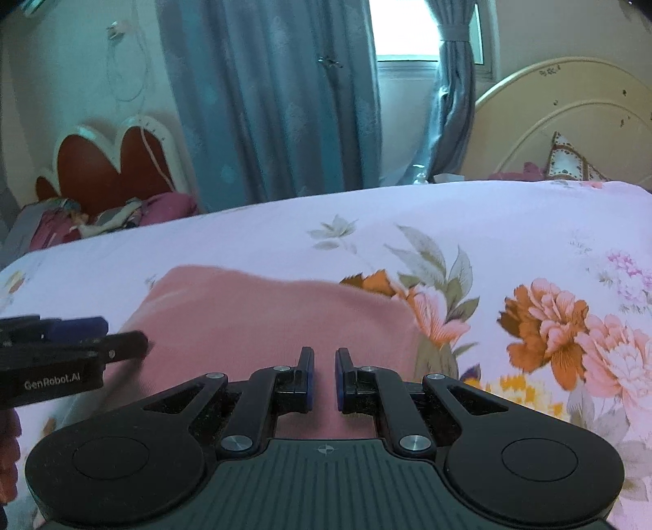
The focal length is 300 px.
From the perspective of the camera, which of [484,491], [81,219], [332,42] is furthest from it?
[81,219]

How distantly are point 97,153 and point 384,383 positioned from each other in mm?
1875

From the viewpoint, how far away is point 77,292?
1.178 ft

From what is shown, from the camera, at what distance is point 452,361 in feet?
0.68

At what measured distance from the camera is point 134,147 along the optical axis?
3.953 feet

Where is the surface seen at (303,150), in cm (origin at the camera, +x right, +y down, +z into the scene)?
(-9.5, -53.2, 116.2)

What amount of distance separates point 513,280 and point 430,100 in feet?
3.57

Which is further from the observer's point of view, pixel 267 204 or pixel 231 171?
pixel 231 171

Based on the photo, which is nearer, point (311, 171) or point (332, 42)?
point (332, 42)

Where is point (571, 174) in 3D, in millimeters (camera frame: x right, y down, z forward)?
(950, -415, 841)

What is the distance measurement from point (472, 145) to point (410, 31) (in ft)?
1.74

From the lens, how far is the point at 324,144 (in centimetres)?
113.4

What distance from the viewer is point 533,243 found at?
0.29 m

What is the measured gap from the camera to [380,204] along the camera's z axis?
0.39 metres

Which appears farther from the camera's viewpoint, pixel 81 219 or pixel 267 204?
pixel 81 219

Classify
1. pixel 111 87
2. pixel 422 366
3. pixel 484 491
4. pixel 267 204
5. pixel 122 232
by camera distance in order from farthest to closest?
pixel 111 87, pixel 122 232, pixel 267 204, pixel 422 366, pixel 484 491

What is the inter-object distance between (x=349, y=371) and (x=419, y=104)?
4.122ft

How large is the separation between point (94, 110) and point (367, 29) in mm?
1466

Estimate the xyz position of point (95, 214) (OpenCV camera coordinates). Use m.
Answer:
(-1.397, -0.401, 1.410)

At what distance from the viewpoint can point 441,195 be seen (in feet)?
1.28

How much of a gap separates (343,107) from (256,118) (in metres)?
0.35

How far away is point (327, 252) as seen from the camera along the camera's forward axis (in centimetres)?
32.5

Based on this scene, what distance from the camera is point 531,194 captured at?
1.218ft
